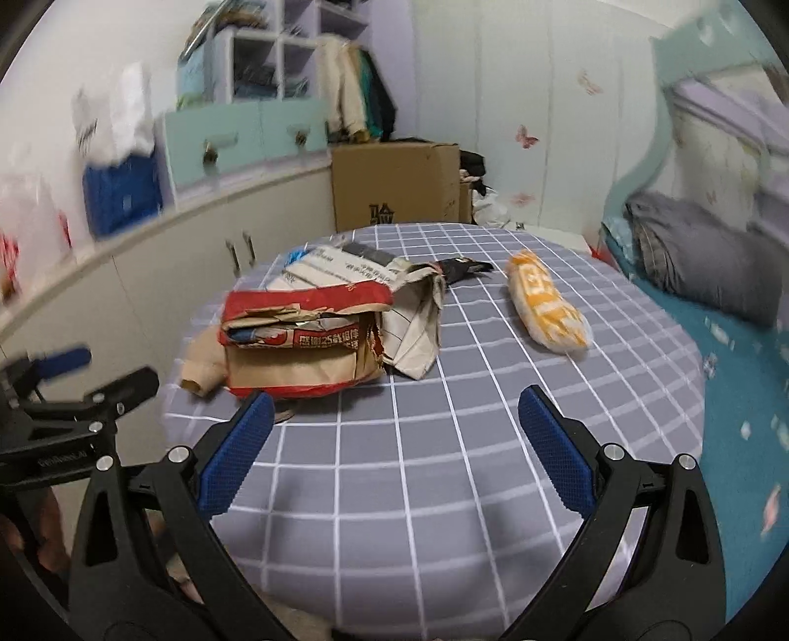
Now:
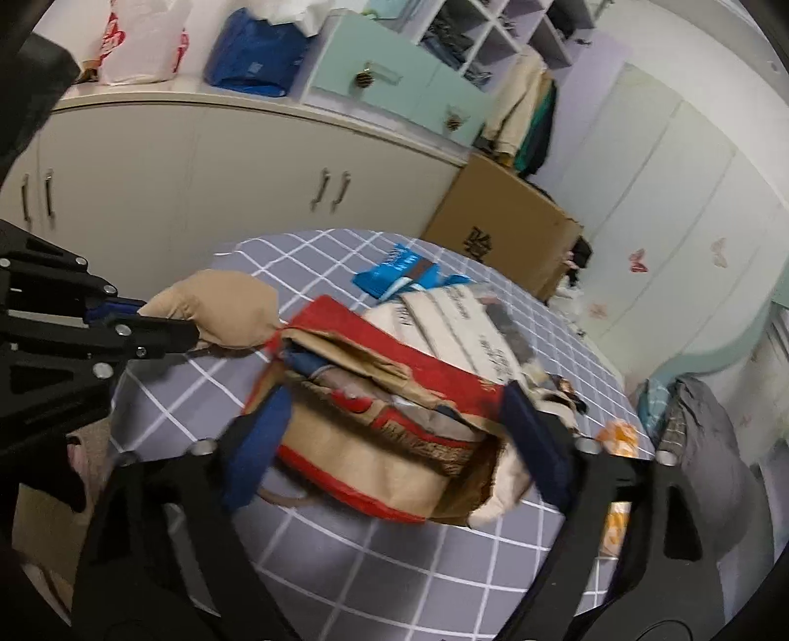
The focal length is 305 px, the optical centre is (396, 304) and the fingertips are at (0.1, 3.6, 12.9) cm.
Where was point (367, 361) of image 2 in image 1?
[272, 314]
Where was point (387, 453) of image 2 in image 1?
[314, 356]
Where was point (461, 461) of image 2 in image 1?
[354, 338]
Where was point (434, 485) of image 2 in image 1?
[350, 359]
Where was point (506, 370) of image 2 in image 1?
[373, 272]
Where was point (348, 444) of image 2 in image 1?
[291, 364]
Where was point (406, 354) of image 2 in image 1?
[295, 297]
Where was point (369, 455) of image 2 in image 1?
[305, 363]
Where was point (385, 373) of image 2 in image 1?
[285, 314]
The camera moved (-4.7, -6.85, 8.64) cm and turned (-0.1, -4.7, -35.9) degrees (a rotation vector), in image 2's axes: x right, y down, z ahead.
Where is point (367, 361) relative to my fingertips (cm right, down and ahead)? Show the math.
Match in image 1: (272, 314)
Lens distortion: too large to triangulate
Depth ~ 11.1 cm
Right of the camera = (x - centre x) * depth / focal length = (367 - 396) * 11.1 / 305 = -1.1 cm
Down from the camera = (y - centre y) * depth / focal length = (361 - 304) * 11.1 / 305 = 2.1 cm
From the fingertips = (right, down, depth) - fingertips = (-1.1, 2.1, 11.1) - (0.1, 3.6, 12.9) = (-1.2, -1.5, -1.8) cm
Between the fingers? no
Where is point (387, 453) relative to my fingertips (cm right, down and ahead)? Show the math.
Match in image 1: (314, 356)
Lens distortion: too large to triangulate
Depth ~ 11.2 cm
Right of the camera ~ -0.4 cm
Down from the camera ~ 6.0 cm
From the fingertips = (right, down, depth) - fingertips = (-0.4, 6.0, 11.2) - (0.1, 3.6, 12.9) = (-0.5, 2.4, -1.7) cm
Between the fingers? no
